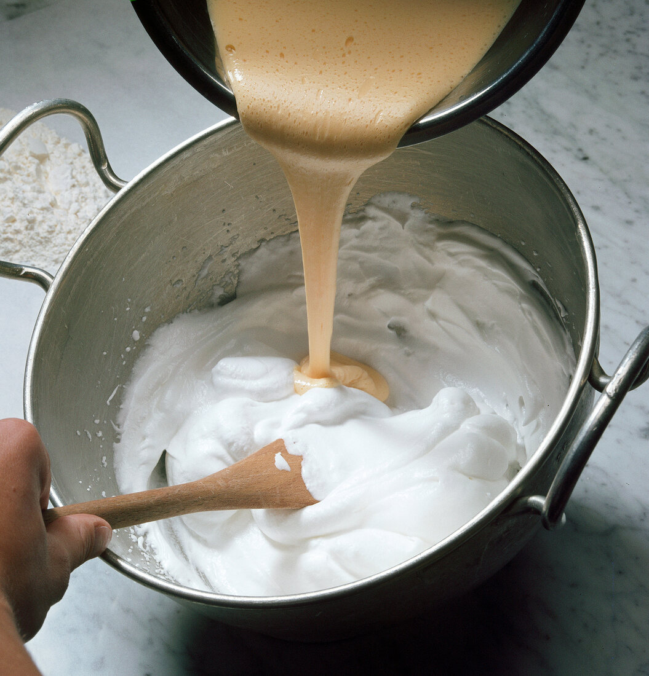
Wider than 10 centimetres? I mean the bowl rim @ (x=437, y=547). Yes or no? yes
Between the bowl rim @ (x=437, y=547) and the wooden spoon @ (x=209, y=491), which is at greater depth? the wooden spoon
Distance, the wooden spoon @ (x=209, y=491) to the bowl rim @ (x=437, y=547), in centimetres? 16 centimetres
